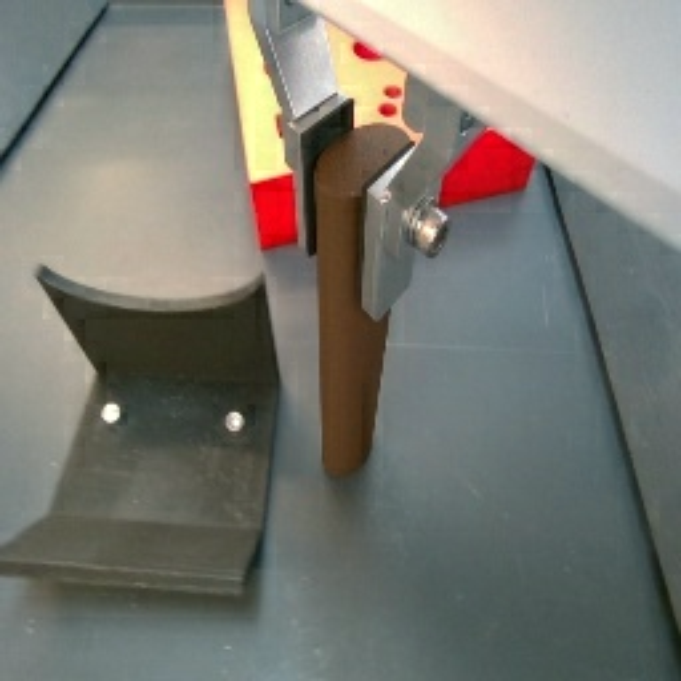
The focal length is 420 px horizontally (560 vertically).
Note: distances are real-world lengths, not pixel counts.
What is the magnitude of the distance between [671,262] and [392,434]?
18.9cm

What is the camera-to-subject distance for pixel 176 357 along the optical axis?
24.9cm

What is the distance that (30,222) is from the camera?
343mm

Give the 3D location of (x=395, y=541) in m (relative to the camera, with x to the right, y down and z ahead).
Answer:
(0.034, 0.082, 0.224)

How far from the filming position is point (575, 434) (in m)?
0.25

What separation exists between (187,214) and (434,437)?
0.24 meters

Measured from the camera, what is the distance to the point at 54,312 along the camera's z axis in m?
0.30

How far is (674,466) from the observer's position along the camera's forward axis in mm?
219

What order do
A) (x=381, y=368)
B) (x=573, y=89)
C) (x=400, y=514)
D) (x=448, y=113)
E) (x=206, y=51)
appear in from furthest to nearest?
(x=206, y=51) > (x=400, y=514) > (x=381, y=368) > (x=448, y=113) > (x=573, y=89)

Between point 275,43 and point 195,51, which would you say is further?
point 195,51

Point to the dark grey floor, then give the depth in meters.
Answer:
(506, 506), 0.231 meters

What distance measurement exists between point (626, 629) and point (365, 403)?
153 millimetres

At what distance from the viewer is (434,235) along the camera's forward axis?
11.2cm

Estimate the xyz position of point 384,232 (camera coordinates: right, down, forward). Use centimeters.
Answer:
(1.5, -2.4, 12.4)

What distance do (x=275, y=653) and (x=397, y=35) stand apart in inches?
8.02

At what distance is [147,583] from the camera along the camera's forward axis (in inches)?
7.19

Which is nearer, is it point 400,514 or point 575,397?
point 400,514

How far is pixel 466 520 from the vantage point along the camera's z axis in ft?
0.75
